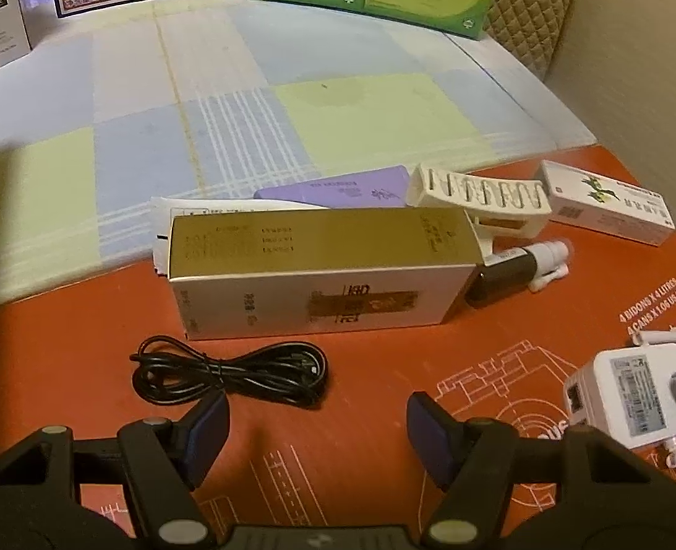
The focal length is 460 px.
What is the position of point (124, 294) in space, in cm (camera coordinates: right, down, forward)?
(-11.9, 1.0, 23.7)

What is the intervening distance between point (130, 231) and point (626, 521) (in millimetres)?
275

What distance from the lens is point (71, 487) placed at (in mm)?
65

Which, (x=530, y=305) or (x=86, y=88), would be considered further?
(x=86, y=88)

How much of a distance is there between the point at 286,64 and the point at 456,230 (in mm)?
252

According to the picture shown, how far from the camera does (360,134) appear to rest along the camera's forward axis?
0.336m

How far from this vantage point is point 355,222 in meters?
0.211

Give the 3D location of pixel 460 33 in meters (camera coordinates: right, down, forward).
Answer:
(0.138, -0.270, 0.453)

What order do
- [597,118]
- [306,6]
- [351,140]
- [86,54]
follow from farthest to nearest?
[597,118]
[306,6]
[86,54]
[351,140]

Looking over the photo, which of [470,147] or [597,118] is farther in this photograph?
[597,118]

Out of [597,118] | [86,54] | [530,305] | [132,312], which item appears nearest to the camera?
[132,312]

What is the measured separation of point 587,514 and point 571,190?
293 millimetres

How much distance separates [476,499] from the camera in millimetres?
68

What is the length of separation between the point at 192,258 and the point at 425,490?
0.500 feet

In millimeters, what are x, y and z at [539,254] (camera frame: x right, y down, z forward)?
(125, -13, 268)

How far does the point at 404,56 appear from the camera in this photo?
0.412m

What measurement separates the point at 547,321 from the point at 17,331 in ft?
1.037

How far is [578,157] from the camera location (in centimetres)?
36.9

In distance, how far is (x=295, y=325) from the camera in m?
0.229

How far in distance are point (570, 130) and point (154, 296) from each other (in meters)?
0.389

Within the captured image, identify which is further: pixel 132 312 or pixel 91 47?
pixel 91 47

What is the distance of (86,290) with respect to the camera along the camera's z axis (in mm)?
235

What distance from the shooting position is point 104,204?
0.880ft
